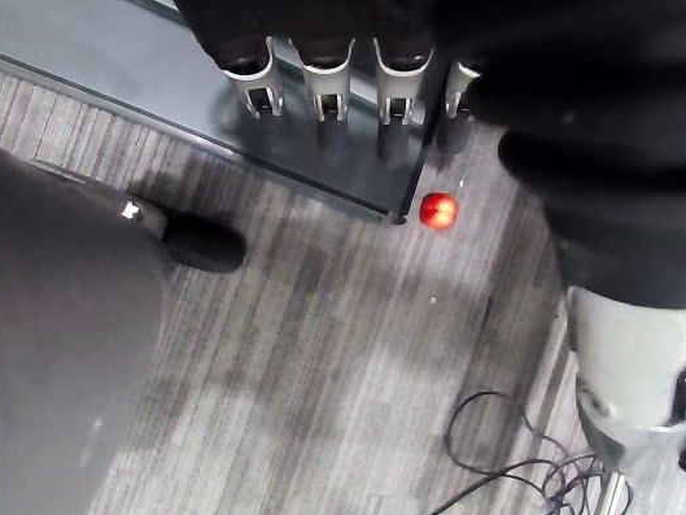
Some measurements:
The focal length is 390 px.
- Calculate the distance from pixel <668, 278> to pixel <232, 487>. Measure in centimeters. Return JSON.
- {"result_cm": 69.9}
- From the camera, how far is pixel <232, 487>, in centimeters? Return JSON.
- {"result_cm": 63.4}
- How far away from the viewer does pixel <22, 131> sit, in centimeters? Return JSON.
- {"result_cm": 51.7}
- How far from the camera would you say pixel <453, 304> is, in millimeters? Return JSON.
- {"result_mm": 685}
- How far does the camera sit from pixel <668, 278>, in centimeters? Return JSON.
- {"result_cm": 7.8}
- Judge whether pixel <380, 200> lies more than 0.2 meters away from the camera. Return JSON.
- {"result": true}
